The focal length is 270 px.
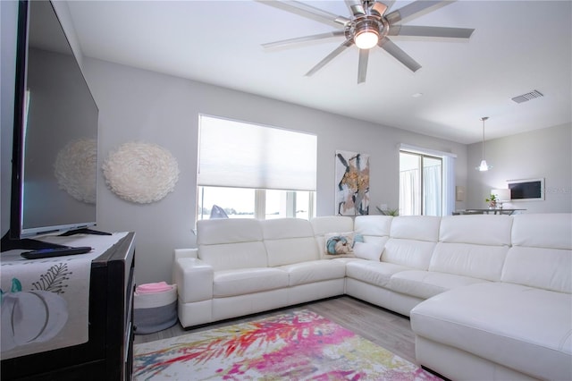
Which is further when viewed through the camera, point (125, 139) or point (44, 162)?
point (125, 139)

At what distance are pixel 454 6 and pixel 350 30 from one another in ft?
3.07

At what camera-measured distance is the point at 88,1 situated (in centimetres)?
213

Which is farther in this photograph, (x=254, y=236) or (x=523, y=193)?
(x=523, y=193)

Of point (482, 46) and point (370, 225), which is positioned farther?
point (370, 225)

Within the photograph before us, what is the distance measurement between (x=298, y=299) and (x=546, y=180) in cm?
574

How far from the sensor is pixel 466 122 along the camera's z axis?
5.13m

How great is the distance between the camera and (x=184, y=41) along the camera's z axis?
264 cm

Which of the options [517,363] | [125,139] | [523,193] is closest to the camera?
[517,363]

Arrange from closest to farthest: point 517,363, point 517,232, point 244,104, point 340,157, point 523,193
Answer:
point 517,363 < point 517,232 < point 244,104 < point 340,157 < point 523,193

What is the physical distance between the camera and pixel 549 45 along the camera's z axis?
8.59ft

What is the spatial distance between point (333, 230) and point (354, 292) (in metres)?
1.03

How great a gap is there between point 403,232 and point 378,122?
2.54 metres

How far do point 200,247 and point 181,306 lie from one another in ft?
2.31

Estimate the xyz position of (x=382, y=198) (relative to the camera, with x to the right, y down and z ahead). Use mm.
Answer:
(1904, 168, 5324)

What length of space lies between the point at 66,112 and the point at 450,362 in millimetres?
2547

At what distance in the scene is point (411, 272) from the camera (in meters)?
2.84

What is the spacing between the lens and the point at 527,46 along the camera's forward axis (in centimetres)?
263

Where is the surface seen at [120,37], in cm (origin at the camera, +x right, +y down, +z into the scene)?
(-159, -147, 258)

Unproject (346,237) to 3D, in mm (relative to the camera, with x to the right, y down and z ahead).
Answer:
(867, 675, 3861)

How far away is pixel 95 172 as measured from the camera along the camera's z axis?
5.98 feet

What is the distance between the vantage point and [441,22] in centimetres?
232

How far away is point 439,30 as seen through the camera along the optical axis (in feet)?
5.95
